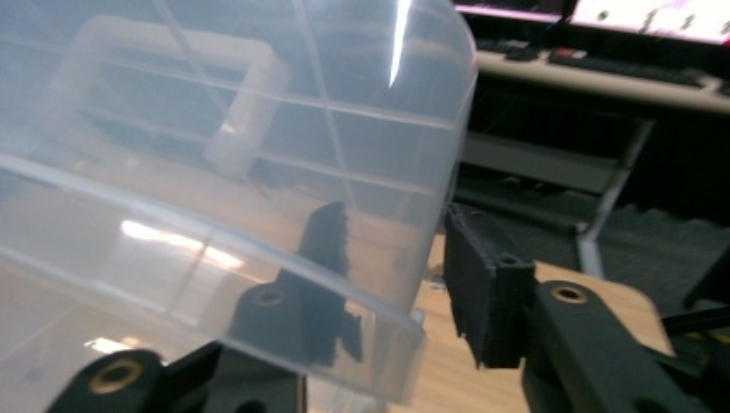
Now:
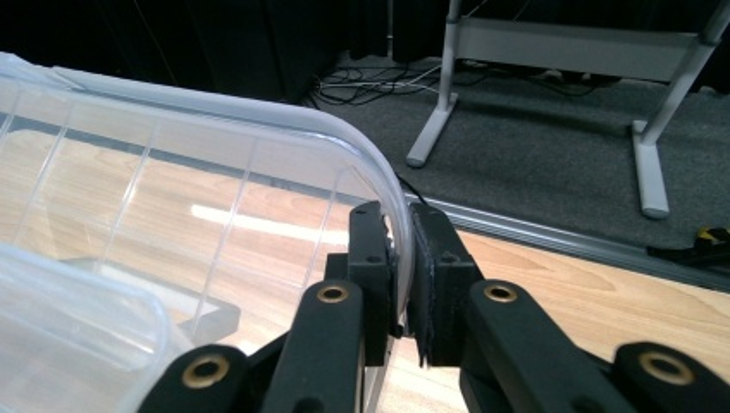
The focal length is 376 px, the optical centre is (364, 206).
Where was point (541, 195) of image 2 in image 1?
hidden
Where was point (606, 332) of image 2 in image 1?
hidden
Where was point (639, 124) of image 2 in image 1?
[581, 226]
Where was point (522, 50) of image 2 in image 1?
[489, 156]
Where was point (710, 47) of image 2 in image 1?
[627, 170]
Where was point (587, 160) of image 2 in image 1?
[541, 250]
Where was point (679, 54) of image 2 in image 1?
[606, 173]
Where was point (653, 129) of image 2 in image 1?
[591, 230]
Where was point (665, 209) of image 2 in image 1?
hidden
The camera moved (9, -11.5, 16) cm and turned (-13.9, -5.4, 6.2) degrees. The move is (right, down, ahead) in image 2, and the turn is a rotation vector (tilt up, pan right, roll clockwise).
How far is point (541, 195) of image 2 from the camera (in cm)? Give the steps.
Same point in image 1: hidden, so can't triangulate
Depth by eye ≈ 124.7 cm
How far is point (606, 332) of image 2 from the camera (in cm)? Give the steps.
Same point in image 1: hidden, so can't triangulate
Depth by eye ≈ 26.0 cm
